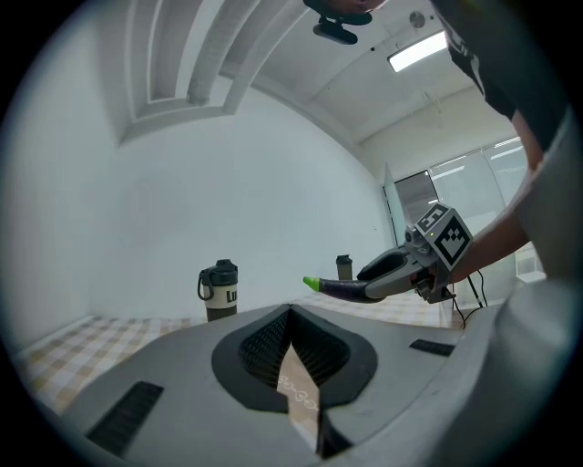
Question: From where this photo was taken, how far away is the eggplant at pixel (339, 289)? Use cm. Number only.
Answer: 21.1

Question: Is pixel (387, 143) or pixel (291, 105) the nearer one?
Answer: pixel (291, 105)

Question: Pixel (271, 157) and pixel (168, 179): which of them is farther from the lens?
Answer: pixel (271, 157)

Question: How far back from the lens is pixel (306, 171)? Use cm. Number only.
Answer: 98.8

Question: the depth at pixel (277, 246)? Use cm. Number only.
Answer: 69.5

